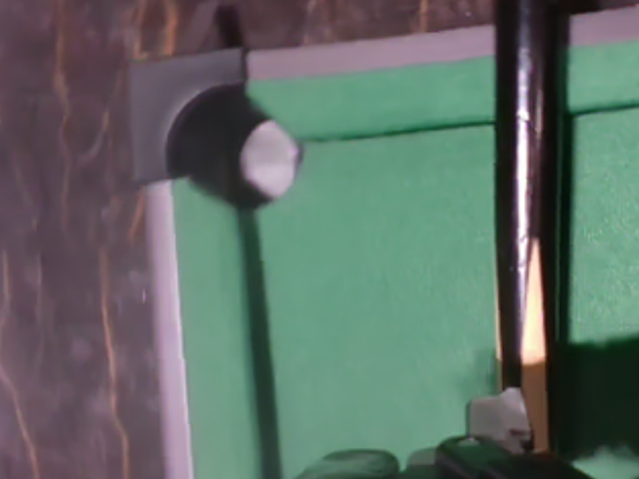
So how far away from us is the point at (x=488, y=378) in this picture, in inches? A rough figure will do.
11 inches
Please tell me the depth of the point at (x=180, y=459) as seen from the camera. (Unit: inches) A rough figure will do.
11 inches
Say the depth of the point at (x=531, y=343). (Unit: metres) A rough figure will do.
0.25 metres
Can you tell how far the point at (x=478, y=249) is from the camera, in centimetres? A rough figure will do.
28 centimetres
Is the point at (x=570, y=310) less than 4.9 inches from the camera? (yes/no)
no
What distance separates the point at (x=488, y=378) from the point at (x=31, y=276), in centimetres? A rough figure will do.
20 centimetres
